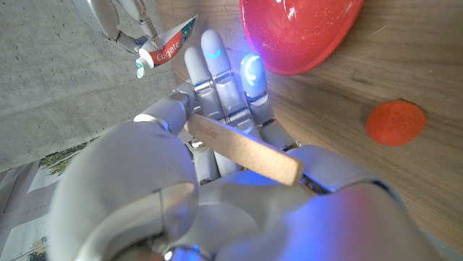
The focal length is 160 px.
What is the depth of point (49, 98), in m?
0.716
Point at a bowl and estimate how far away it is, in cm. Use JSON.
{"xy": [304, 29], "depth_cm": 22.4}
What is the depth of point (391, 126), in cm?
15.1
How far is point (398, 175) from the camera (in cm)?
19.3
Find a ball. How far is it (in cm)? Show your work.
Location: (396, 121)
Edges: (396, 99), (396, 146)
Apparent span = 146 - 99 = 47 px
Physical span: about 4.3 cm
Distance from the camera = focal length * physical span / apparent span = 160 * 4.3 / 47 = 14.6 cm
